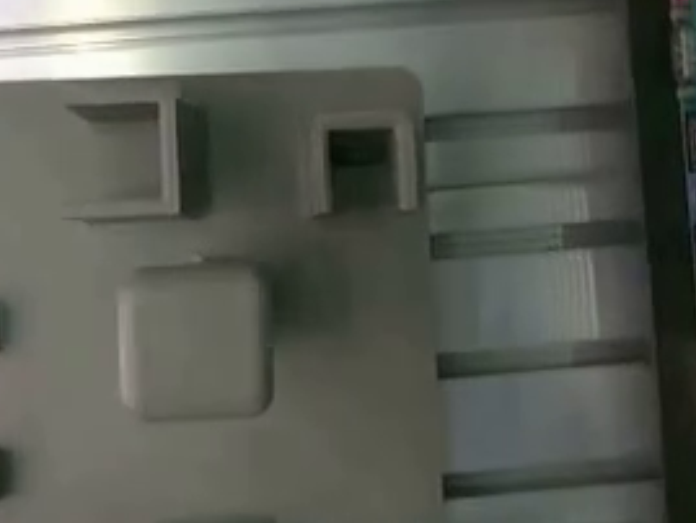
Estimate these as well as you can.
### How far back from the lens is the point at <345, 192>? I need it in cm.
32.6 centimetres or so.

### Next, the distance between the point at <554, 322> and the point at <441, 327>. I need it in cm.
My estimate is 3.8 centimetres.

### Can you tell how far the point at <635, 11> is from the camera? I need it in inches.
The camera is 13.0 inches from the point at <635, 11>.

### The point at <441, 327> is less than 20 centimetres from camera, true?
No.

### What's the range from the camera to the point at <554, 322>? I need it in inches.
It's roughly 13.7 inches from the lens.

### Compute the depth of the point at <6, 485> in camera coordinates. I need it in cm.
Roughly 32.8 centimetres from the viewpoint.

